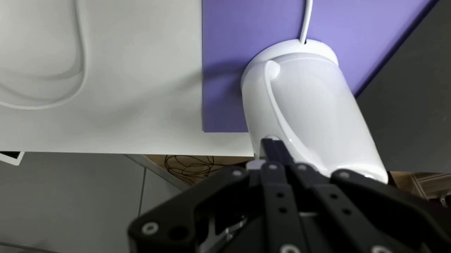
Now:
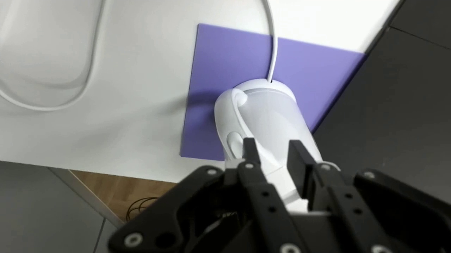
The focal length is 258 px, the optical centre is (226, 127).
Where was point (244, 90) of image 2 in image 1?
[274, 58]
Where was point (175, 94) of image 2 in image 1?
[187, 69]
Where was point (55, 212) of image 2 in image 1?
[100, 168]
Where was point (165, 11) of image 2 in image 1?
out of view
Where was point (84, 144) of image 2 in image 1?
[101, 129]
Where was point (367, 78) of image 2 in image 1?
[439, 20]
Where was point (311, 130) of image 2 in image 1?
[355, 93]
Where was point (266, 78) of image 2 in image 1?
[299, 38]
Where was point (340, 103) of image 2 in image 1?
[396, 57]
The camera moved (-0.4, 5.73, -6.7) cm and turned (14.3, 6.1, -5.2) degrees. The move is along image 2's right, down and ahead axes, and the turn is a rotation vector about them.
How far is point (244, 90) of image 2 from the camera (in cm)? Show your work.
In image 1: (274, 58)
Lens distortion: small
Without the rotation = (274, 58) rotated by (-14.3, -6.1, 5.2) degrees = (248, 128)
Parallax in y = 128 − 90 = 38 px
Pixels from centre = 128 − 127 = 1 px
Depth = (focal length × move down − pixels from centre × move ahead) ÷ parallax = (258 × 5.73 − 1 × (-6.7)) ÷ 38 = (1478.34 − (-6.7)) ÷ 38 = 1485.04 ÷ 38 = 39.1 cm
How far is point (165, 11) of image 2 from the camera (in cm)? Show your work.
In image 1: out of view, so can't triangulate
Depth by eye ≈ 33.5 cm
